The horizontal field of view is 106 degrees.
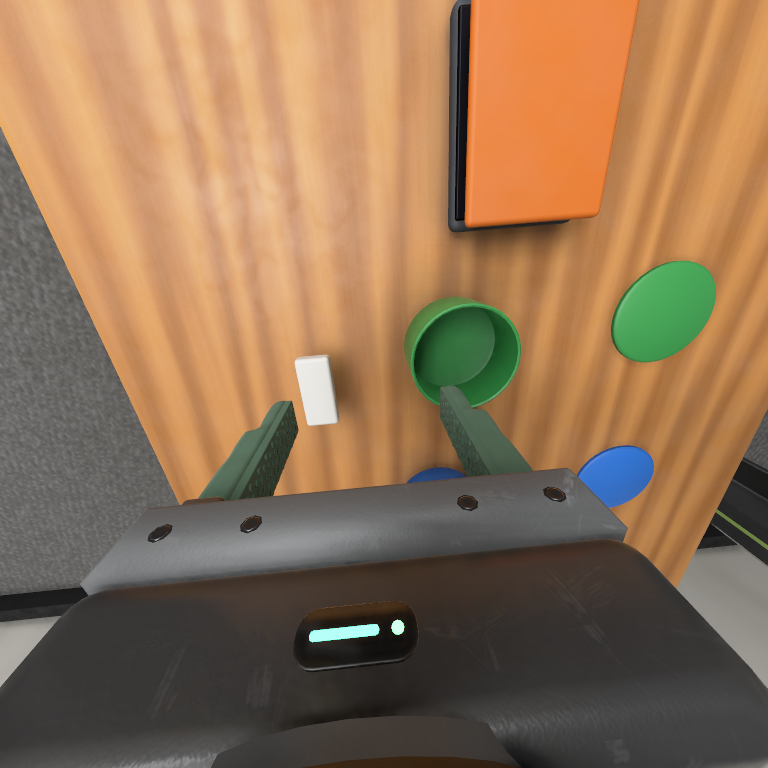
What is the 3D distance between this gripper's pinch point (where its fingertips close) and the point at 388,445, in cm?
16.8

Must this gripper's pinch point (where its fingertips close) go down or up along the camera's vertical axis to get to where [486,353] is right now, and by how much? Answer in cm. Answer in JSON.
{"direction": "up", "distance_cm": 4.4}

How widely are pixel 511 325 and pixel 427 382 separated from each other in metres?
0.095

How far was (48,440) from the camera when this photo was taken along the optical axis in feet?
3.659

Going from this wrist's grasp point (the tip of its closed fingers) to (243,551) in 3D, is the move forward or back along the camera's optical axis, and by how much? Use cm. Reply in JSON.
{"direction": "back", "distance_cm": 10.3}

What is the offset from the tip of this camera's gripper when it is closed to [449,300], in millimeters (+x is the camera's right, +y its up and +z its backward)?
(64, 84, -78)

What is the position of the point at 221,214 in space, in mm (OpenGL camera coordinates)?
(-128, 134, -228)

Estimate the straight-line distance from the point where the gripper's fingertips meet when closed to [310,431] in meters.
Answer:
0.166

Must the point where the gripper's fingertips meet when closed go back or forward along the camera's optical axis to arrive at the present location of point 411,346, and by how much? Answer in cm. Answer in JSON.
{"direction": "forward", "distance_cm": 7.1}

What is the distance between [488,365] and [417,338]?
0.315 ft

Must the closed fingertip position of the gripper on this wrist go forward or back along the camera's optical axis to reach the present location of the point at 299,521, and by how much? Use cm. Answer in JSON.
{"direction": "back", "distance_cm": 9.7}

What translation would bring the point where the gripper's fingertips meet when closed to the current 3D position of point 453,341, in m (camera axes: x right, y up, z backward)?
(0.075, 0.055, -0.112)

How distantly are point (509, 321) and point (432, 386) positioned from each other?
3.64 inches

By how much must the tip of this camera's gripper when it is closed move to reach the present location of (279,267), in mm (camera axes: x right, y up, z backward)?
(-80, 113, -82)

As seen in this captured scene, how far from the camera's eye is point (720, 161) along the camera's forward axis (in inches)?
9.12

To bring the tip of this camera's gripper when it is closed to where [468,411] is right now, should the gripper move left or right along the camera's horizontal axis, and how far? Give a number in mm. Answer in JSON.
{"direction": "right", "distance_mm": 47}

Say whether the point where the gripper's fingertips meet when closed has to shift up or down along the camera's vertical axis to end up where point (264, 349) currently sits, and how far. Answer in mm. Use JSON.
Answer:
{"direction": "up", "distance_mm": 47}

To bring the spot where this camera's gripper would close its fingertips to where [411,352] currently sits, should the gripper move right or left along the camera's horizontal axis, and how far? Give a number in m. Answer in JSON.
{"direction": "right", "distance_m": 0.031}

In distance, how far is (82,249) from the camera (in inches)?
9.13

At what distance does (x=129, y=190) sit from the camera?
21.9cm
